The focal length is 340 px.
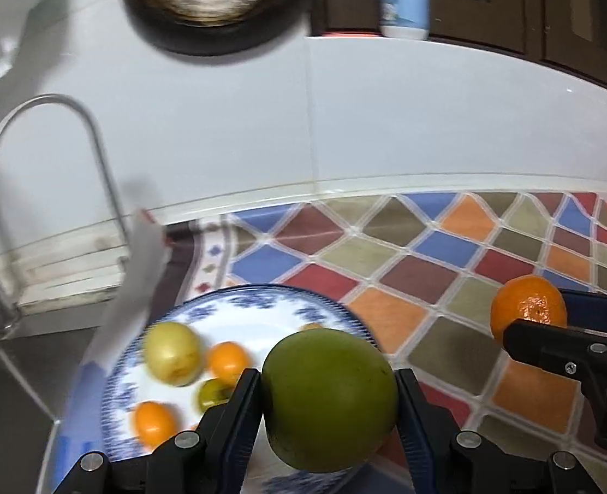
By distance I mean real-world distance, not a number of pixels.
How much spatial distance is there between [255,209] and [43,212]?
0.325 m

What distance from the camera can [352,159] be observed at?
417mm

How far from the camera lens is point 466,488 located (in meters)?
0.053

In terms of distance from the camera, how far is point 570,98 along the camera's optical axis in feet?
1.243

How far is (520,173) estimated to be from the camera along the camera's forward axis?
444 mm

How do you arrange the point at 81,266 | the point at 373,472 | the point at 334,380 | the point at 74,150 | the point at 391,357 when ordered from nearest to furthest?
1. the point at 334,380
2. the point at 373,472
3. the point at 391,357
4. the point at 74,150
5. the point at 81,266

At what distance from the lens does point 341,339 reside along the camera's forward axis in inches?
4.14

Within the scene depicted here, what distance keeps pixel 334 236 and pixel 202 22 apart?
0.980 feet

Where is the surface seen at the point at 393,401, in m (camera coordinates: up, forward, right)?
(-0.048, 0.095, 0.028)

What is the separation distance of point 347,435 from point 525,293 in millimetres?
111

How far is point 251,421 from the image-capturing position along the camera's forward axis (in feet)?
0.302

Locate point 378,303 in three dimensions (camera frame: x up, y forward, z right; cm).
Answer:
(-5.1, 30.3, 7.0)

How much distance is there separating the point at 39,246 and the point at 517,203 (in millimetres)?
726

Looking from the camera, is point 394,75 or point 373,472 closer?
point 373,472

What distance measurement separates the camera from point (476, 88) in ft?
1.234

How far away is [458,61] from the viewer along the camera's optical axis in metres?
0.357

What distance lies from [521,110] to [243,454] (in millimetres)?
530

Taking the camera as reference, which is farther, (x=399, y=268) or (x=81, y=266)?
(x=81, y=266)

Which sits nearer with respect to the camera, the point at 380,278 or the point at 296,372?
the point at 296,372

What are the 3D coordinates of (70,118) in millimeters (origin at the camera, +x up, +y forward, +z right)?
(176, 334, -299)

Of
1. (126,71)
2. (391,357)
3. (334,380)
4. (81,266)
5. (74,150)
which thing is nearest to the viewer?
(334,380)

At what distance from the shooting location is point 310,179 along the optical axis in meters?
0.425

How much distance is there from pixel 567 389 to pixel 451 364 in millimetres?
105
